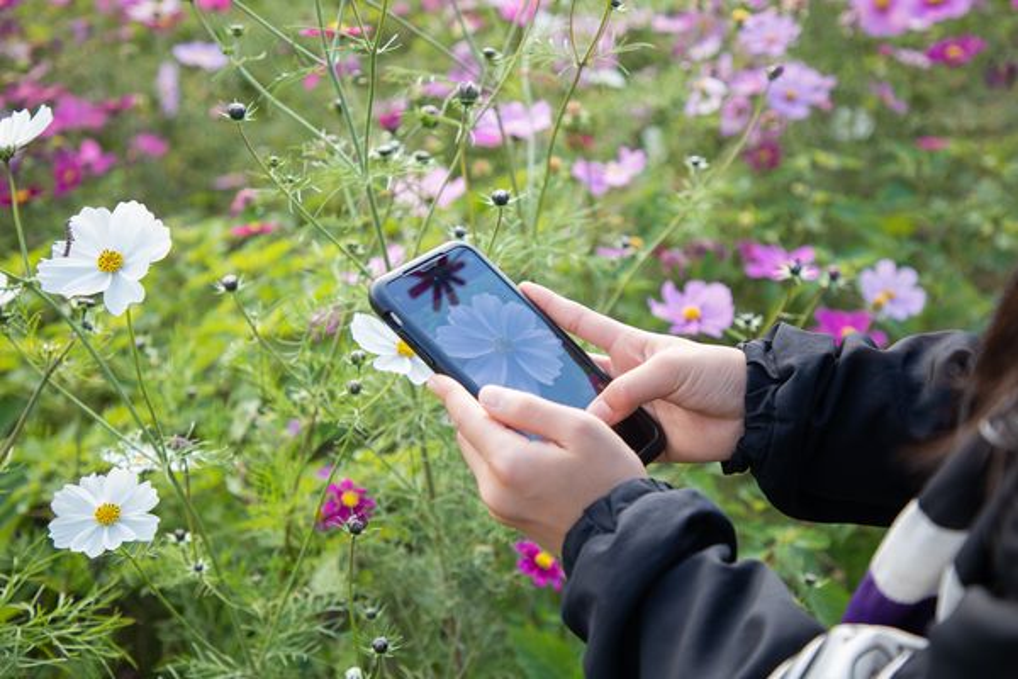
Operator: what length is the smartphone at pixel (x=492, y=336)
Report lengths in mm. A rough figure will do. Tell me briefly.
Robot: Roughly 132 mm.
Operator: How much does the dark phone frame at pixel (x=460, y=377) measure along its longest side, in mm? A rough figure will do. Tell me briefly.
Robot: 133 mm.
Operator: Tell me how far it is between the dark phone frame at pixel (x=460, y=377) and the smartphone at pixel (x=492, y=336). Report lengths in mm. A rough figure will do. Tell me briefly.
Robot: My estimate is 31 mm.
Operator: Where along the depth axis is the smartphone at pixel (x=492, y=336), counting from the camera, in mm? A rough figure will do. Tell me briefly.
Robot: It's 789 mm away.
